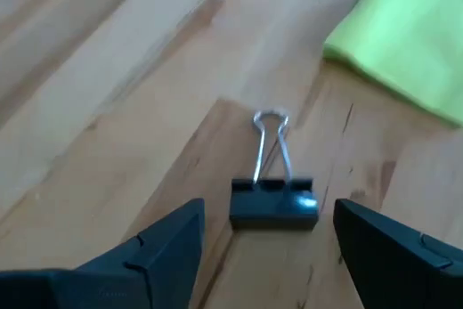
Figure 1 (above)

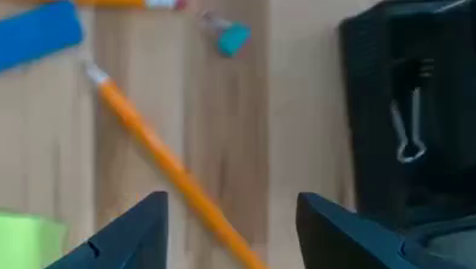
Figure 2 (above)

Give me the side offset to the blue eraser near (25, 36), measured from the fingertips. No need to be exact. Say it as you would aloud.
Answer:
Eighty-nine millimetres to the left.
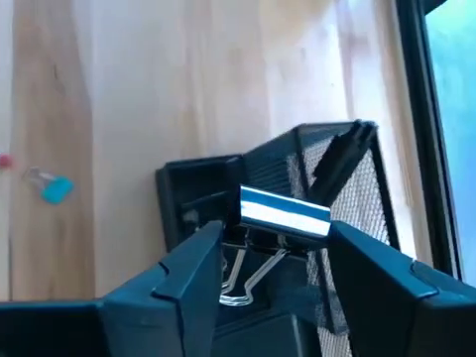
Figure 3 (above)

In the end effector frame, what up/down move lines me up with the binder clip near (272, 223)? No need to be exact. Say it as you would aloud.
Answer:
Eleven millimetres up.
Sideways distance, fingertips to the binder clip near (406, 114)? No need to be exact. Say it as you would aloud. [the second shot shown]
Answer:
Ninety-five millimetres to the right.
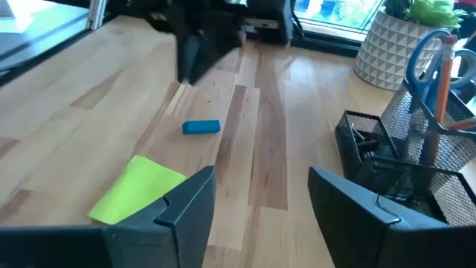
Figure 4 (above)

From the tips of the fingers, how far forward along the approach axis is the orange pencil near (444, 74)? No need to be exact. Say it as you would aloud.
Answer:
One hundred twenty-three millimetres.
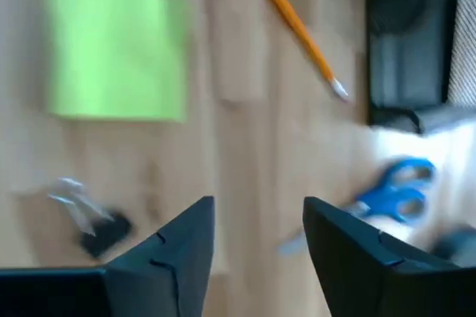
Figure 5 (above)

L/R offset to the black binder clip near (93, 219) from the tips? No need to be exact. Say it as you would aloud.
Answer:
One hundred seven millimetres to the left.
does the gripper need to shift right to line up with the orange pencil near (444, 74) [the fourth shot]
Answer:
Yes.
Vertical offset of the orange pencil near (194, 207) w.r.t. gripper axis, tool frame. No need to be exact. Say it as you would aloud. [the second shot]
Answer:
Forty-three millimetres down.
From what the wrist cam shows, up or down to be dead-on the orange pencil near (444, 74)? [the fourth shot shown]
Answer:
Up.
